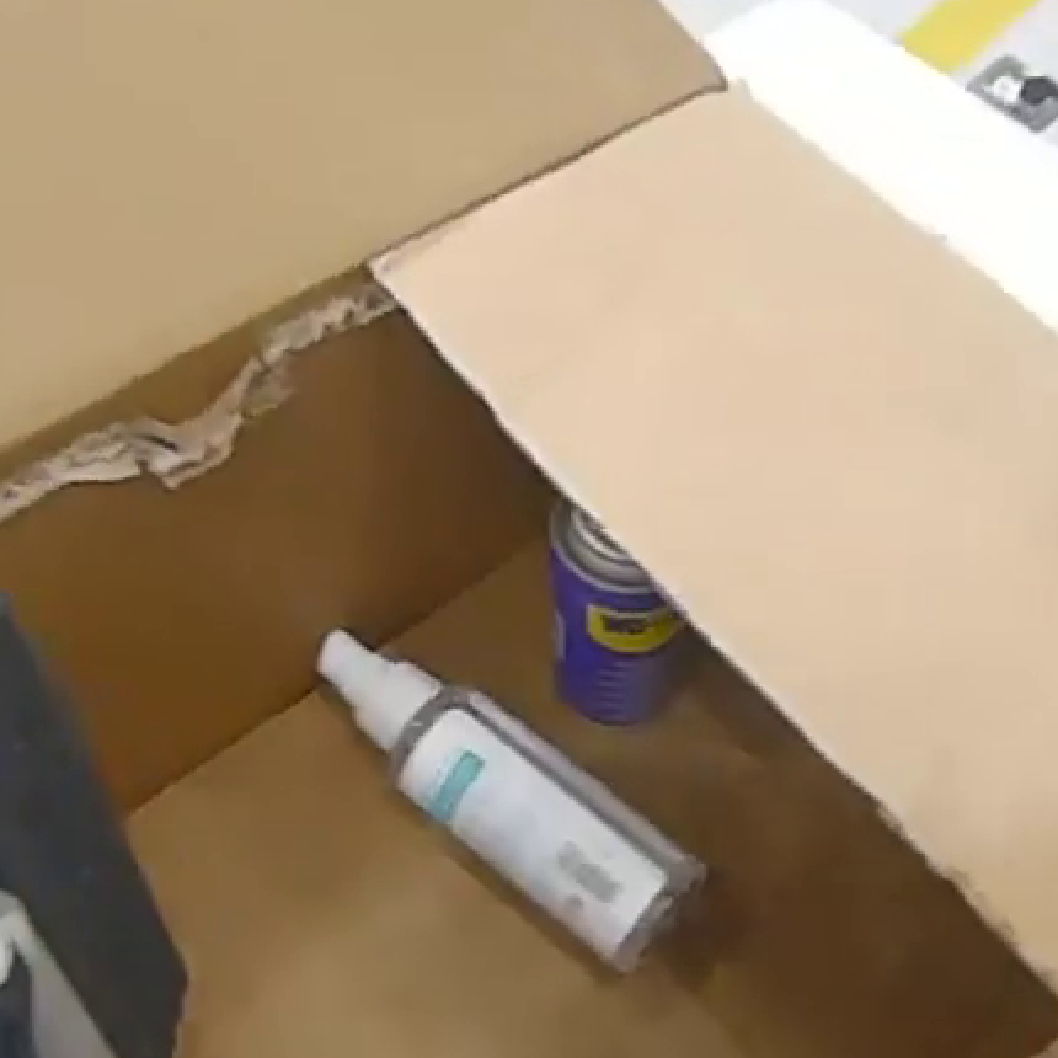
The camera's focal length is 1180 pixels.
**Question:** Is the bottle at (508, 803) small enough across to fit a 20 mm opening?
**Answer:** No.

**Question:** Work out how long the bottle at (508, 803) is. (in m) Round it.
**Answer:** 0.14 m, roughly.

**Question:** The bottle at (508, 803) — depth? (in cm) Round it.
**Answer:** Roughly 34 cm.

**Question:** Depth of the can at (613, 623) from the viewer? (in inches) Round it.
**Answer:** Around 13 in.

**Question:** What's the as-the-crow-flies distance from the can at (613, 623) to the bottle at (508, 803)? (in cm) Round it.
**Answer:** Best guess: 6 cm.

